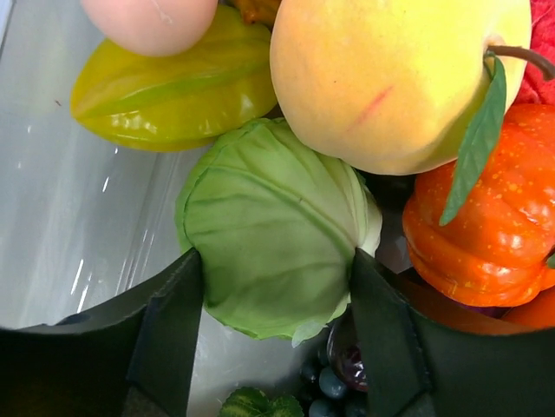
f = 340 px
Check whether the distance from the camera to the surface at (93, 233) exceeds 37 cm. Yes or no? No
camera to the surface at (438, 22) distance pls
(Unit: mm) 81 mm
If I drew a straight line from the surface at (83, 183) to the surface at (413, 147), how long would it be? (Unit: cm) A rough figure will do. 17 cm
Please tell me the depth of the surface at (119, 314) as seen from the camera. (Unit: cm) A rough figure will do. 8 cm
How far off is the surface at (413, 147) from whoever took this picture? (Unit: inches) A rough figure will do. 3 in
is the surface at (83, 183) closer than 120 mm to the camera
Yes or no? No
